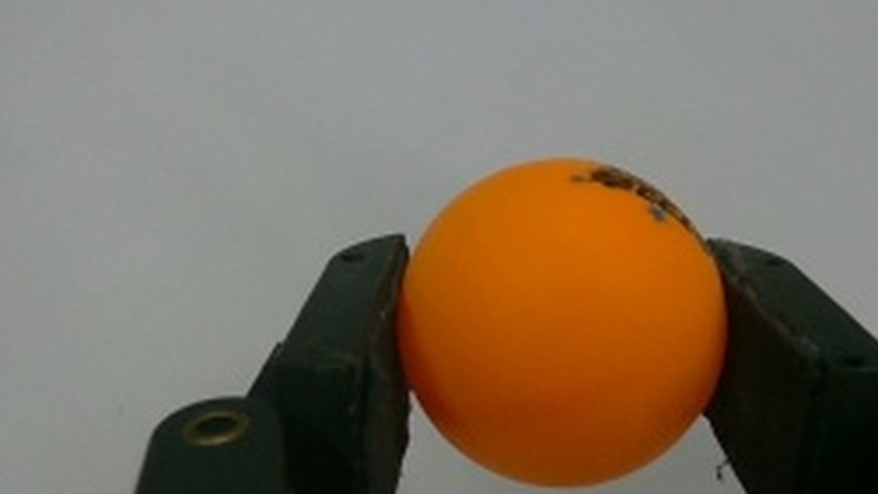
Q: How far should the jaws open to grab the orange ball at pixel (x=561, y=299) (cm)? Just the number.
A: 3.2
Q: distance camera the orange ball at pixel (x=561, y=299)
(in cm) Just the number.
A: 6.7
